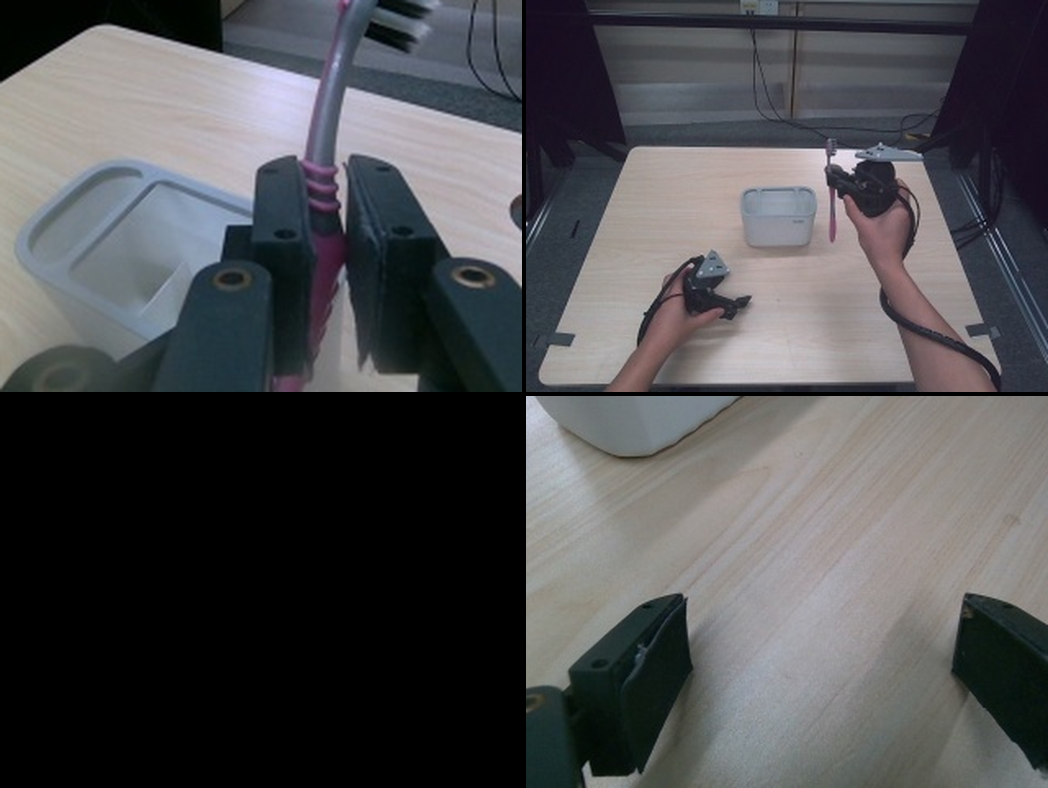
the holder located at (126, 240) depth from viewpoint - 26.6 centimeters
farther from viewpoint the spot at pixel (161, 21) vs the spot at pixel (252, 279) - The spot at pixel (161, 21)
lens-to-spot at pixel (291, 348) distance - 8.4 centimeters
